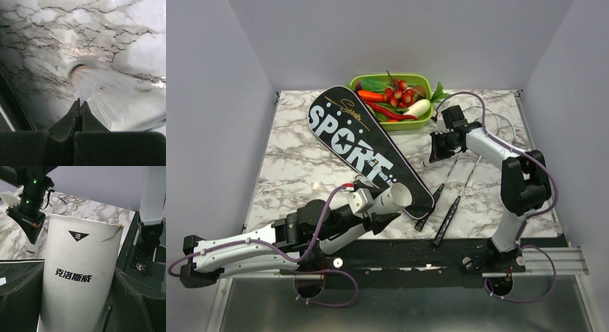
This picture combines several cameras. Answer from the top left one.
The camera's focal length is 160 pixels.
**Tell me the distance between the camera and the small white shuttlecock at (94, 86). Roughly is fine.**
Approx. 19 centimeters.

**What's the camera depth reading for the surface at (155, 53)? Roughly is fine.**
Approx. 15 centimeters.

**Tell me if the surface at (118, 33) is beyond 25 centimeters from the camera.**
Nope.

**What's the spatial distance between the surface at (95, 14) and the small white shuttlecock at (94, 86)? Roughly is fine.**
Approx. 8 centimeters.

